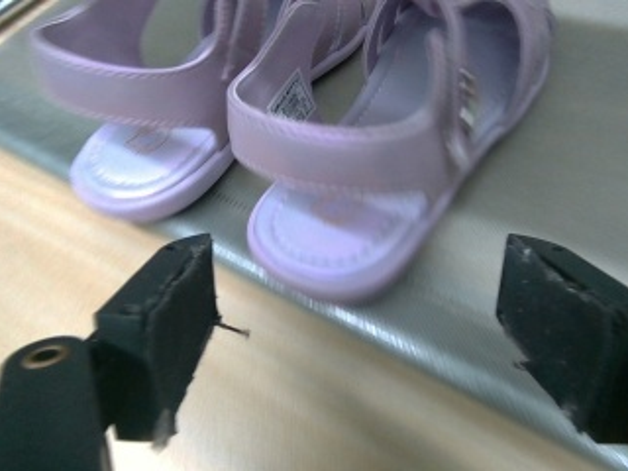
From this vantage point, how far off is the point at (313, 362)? 5.4in
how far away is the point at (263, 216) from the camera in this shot 5.9in
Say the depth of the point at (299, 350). 5.5in
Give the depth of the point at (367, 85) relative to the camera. 7.6in
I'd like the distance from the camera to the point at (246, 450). 5.0in
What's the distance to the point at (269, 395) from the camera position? 5.2in
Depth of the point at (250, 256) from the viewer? 5.9in
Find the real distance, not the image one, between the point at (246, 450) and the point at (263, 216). 2.9in
